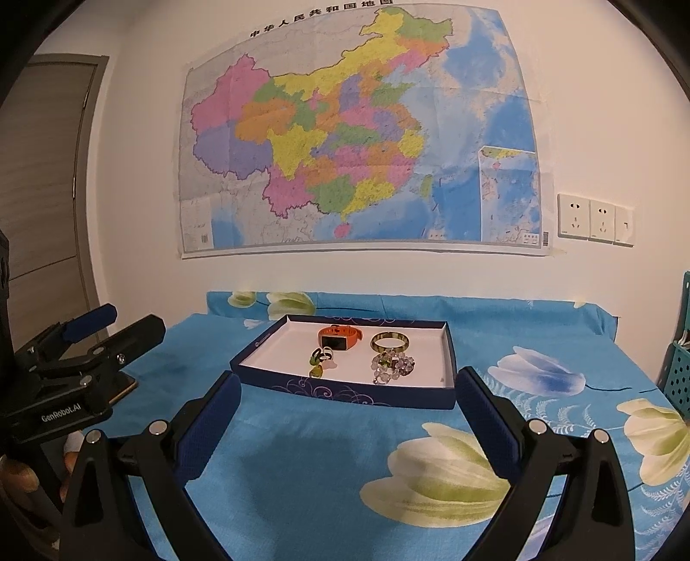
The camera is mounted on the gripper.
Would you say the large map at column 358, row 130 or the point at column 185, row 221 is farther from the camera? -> point at column 185, row 221
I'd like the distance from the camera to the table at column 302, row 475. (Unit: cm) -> 19.9
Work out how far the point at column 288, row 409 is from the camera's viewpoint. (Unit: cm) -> 28.9
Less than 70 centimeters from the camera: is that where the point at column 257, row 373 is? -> Yes
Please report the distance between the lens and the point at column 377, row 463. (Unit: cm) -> 20.9
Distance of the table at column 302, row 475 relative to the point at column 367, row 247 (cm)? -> 42.3
